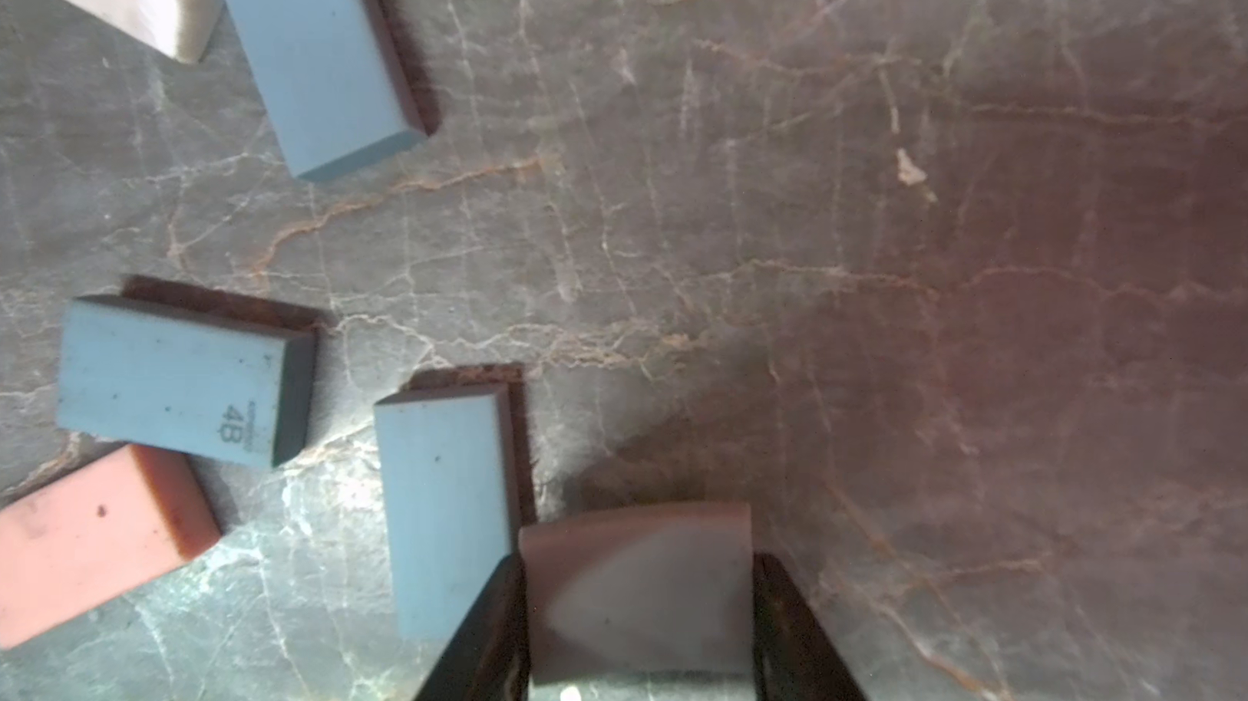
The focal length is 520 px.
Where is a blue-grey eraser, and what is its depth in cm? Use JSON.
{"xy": [173, 378], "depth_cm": 10.1}
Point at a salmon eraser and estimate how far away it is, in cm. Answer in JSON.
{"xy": [122, 522], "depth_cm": 10.2}
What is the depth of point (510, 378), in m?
0.11
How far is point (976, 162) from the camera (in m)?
0.10
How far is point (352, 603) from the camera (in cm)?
11.3
